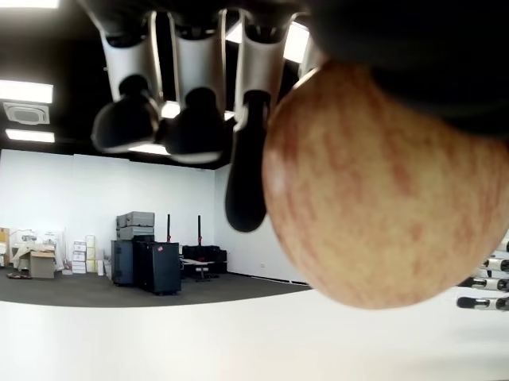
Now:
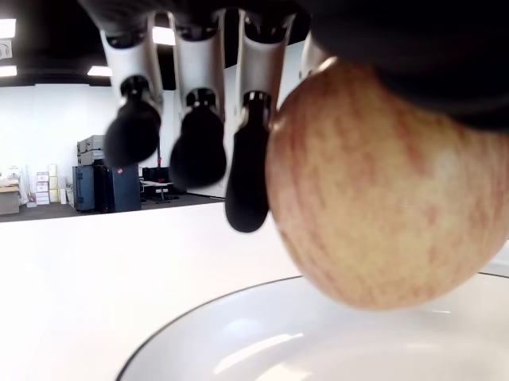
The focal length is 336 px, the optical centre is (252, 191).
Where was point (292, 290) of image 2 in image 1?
out of view
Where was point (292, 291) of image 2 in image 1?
out of view
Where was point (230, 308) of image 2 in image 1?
out of view
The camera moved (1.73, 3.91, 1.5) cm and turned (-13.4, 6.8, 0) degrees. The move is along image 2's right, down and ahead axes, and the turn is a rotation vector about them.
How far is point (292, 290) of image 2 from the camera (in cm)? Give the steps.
Same point in image 1: out of view, so can't triangulate
Estimated depth ≈ 15.8 cm
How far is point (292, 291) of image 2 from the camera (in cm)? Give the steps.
Same point in image 1: out of view, so can't triangulate
Estimated depth ≈ 15.8 cm
